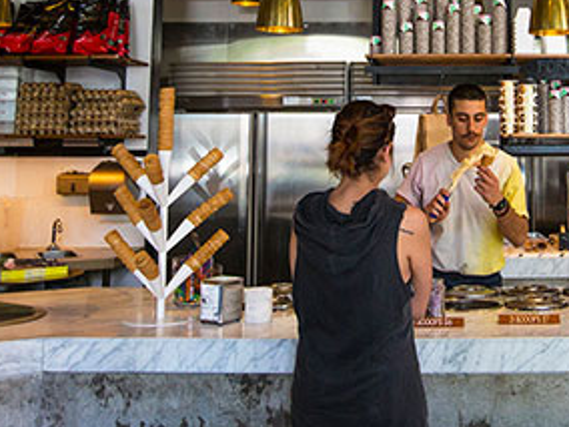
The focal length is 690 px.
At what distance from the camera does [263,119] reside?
4948 millimetres

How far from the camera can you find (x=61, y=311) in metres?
2.65

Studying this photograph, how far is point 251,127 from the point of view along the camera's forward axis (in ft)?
16.3

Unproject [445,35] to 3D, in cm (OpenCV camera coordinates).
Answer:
(102, -112, 421)

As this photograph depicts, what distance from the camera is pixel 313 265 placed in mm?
1693

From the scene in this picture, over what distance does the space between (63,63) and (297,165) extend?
5.72ft

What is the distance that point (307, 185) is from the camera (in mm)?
4915

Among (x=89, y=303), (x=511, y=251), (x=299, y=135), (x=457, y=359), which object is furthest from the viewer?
(x=299, y=135)

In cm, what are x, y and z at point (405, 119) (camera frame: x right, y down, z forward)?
(85, -66, 475)

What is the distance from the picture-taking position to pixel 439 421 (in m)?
2.07

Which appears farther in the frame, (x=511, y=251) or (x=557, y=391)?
(x=511, y=251)

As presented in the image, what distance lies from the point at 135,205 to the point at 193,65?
2.98 m

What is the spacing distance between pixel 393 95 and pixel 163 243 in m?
2.79

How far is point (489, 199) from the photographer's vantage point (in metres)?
2.56

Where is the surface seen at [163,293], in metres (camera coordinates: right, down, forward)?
(-0.39, 0.26, 2.38)

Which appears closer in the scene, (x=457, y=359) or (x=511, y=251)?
(x=457, y=359)

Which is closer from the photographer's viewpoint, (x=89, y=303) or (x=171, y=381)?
(x=171, y=381)

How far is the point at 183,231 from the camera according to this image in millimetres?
2393

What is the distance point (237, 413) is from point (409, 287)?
30.4 inches

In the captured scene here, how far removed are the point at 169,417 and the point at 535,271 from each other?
8.19 feet

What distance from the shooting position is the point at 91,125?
458 cm

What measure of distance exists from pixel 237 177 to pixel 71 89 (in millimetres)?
1228

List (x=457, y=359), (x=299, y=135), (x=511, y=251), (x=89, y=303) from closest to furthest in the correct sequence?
(x=457, y=359) < (x=89, y=303) < (x=511, y=251) < (x=299, y=135)
